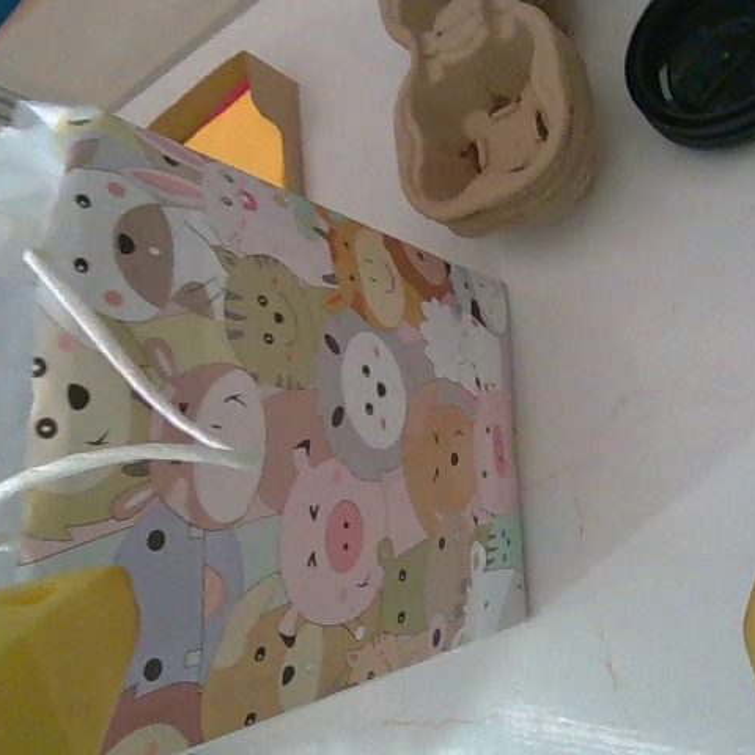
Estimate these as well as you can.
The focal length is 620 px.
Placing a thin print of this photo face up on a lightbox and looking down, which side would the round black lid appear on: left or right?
Right
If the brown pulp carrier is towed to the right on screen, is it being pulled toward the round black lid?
Yes
